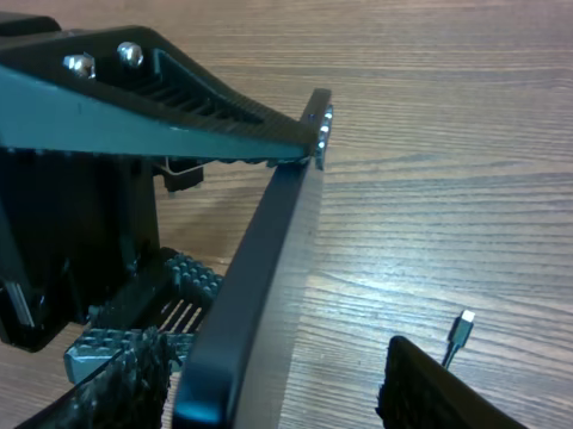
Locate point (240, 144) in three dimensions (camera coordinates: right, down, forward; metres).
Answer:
(-0.011, -0.017, 0.095)

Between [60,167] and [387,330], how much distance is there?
10.33 inches

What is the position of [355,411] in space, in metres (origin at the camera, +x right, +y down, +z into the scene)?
(0.051, 0.148, 0.290)

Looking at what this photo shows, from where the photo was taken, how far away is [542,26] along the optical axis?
382mm

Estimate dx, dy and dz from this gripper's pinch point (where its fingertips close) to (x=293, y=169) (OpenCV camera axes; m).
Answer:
(0.003, -0.046, 0.003)

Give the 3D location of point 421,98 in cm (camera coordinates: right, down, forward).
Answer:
(13.0, -11.2, 37.4)

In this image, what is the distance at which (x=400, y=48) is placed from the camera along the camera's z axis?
397 millimetres

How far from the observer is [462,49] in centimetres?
38.6

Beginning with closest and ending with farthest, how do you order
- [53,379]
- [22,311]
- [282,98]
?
[22,311], [53,379], [282,98]

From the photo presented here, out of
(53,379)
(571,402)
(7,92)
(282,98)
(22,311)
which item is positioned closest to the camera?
(7,92)

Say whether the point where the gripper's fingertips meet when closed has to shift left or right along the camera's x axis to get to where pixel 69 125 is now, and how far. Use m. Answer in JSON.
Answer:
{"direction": "left", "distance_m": 0.049}

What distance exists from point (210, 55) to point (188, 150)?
37.9 centimetres

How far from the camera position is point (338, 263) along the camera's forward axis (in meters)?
0.330

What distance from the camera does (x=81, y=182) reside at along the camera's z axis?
0.427 ft

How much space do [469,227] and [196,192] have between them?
0.809ft

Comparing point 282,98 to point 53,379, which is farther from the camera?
point 282,98

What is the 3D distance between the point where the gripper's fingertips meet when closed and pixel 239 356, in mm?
42

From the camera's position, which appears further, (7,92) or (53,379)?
(53,379)

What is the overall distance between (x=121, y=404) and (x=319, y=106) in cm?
11.8

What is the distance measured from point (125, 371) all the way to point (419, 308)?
0.277 metres

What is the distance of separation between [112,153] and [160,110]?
0.016 m

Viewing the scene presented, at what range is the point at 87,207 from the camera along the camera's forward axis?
13.6 cm

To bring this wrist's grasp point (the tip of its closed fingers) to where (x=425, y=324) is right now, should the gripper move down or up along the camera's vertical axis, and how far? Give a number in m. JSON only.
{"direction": "down", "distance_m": 0.052}

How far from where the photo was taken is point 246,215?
358 millimetres

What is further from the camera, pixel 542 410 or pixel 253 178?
pixel 253 178

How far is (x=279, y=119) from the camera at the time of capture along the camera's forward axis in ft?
0.354

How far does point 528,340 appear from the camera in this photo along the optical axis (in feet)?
0.952
